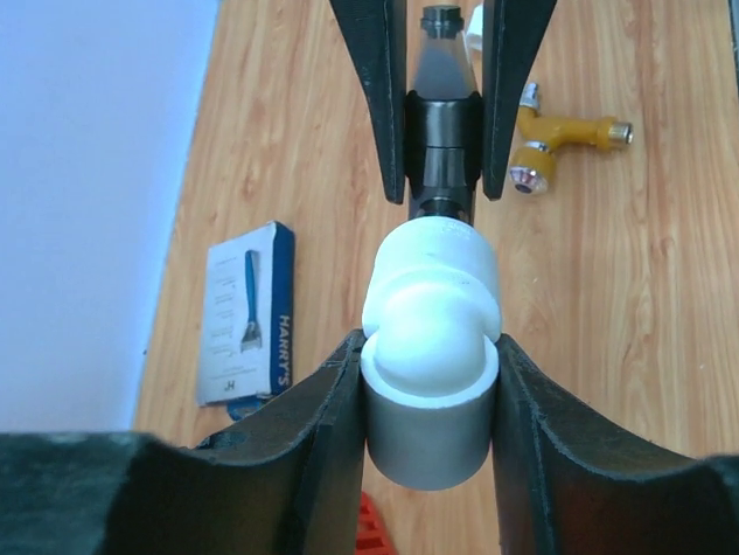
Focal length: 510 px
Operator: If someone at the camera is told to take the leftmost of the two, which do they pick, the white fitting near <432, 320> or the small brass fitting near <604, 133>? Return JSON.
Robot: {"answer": "the white fitting"}
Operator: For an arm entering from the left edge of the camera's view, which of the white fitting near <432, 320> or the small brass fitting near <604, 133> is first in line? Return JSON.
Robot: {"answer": "the white fitting"}
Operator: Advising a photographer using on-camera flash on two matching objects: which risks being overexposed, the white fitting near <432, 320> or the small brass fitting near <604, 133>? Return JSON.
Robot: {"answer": "the white fitting"}
